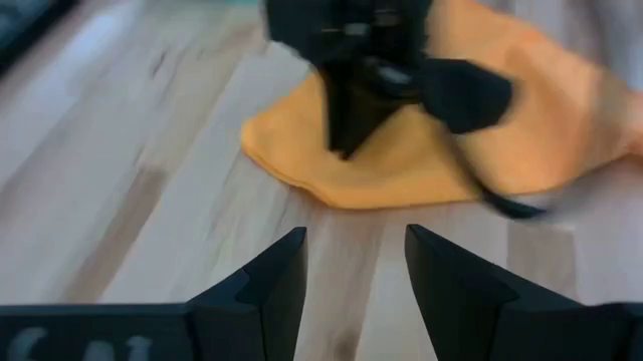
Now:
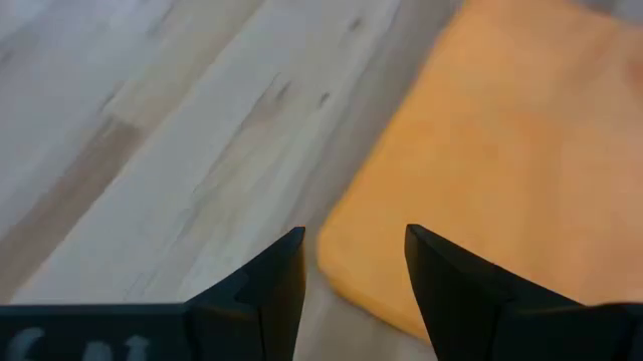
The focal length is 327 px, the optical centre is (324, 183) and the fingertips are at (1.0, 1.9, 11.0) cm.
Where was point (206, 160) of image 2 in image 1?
[216, 187]
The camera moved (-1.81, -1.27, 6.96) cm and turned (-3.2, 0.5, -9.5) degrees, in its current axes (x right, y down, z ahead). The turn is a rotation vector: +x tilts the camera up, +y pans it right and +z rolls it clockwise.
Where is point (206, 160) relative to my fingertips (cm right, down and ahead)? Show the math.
Same point in image 1: (216, 187)
Lens distortion: small
With the camera's turn undone = (216, 187) rotated by (3.2, -0.5, 9.5) degrees = (215, 151)
Shift in x = 215 − 206 = 9 px, too small to triangulate
Estimated depth ≈ 18.9 cm
Right of the camera = (x − centre x) × depth ÷ focal length = (206 − 324) × 18.9 ÷ 327 = -6.8 cm
Down from the camera = (y − centre y) × depth ÷ focal length = (160 − 183) × 18.9 ÷ 327 = -1.3 cm
From the fingertips = (right, down, depth) − fingertips = (-6.8, -1.3, 18.9) − (1.0, 1.9, 11.0) = (-7.8, -3.2, 7.9) cm
Between the fingers? no
